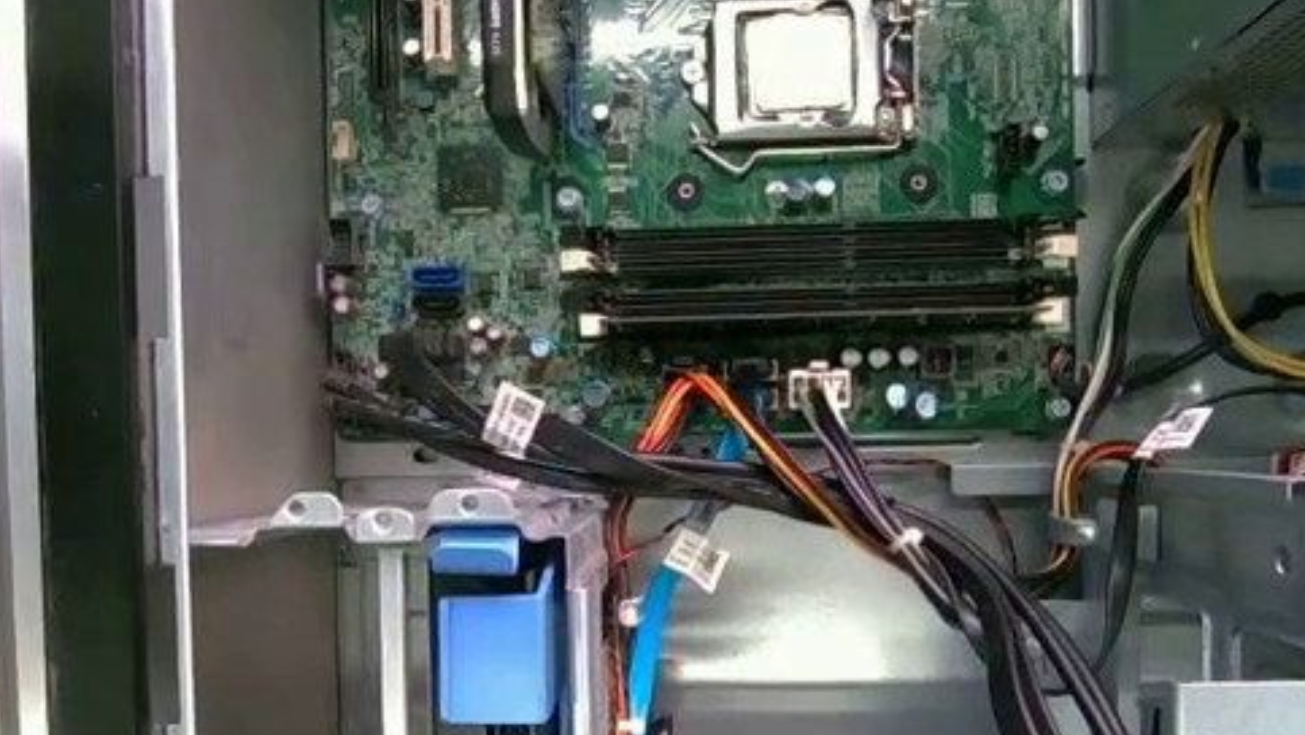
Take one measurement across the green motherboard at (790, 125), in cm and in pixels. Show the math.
Real size ≈ 24.1 cm
Endpoints: (330, 125), (1071, 125)
Size in pixels = 1071 - 330 = 741 px
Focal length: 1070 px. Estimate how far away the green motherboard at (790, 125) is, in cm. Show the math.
Distance = focal length * real size / size in pixels = 1070 * 24.1 / 741 = 34.8 cm
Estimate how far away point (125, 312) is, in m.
0.20
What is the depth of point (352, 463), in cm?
36.7
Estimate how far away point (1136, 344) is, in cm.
34.7
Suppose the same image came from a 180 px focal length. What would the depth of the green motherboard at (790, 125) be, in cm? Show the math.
Distance = focal length * real size / size in pixels = 180 * 24.1 / 741 = 5.9 cm
